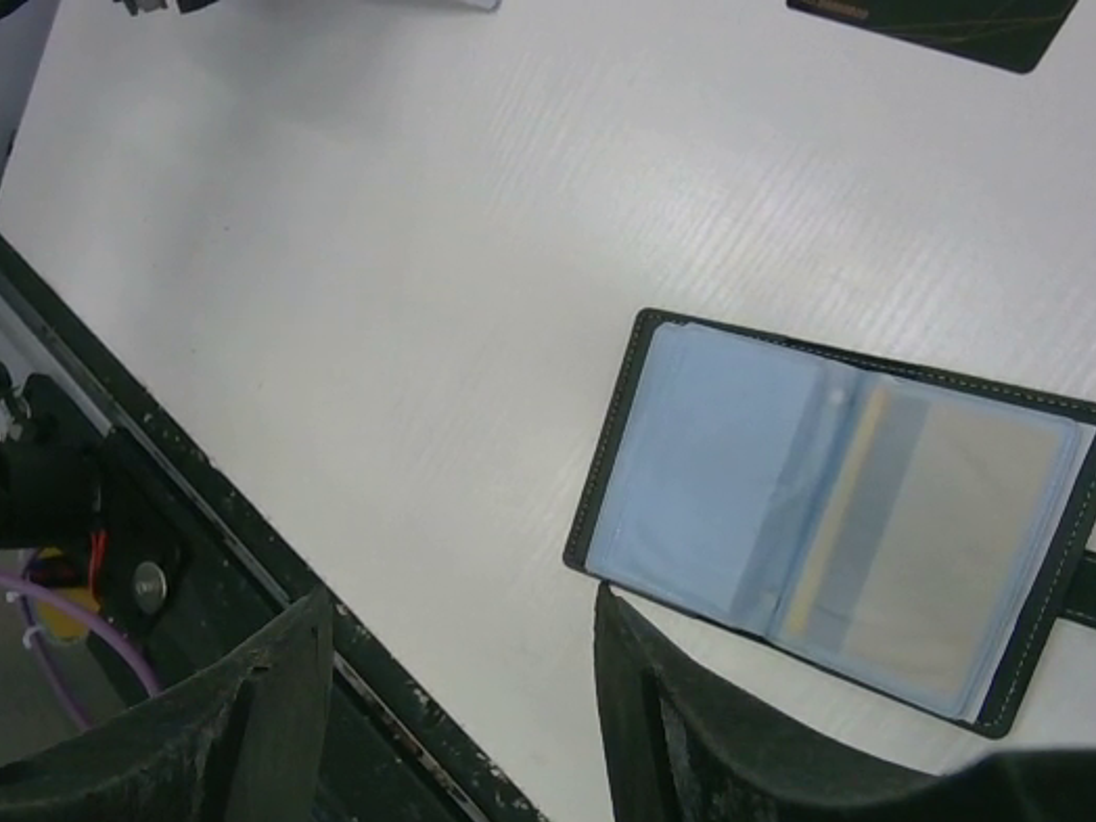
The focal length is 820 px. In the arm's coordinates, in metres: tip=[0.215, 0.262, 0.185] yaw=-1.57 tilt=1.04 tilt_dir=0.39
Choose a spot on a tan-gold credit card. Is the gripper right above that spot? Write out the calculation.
Tan-gold credit card: pixel (940, 576)
Spot straight below the gripper: (736, 580)
Error right in the picture ≈ 0.064 m
Error up in the picture ≈ 0.002 m
Picture right, in the arm's axes = (cos(yaw), sin(yaw)) = (cos(-1.57), sin(-1.57)) = (0.001, -1.000)
Picture up, in the arm's axes = (-sin(yaw), cos(yaw)) = (1.000, 0.001)
Move = error right * picture right + error up * picture up = 0.064 * (0.001, -1.000) + 0.002 * (1.000, 0.001) = (0.002, -0.064) m
Target = tip + move = (0.215, 0.262) + (0.002, -0.064) = (0.217, 0.198) m
Distance to move = sqrt(0.002^2 + (-0.064)^2) = 0.064 m
Lined up (within 0.02 m)? 0.064 >= 0.02, so no
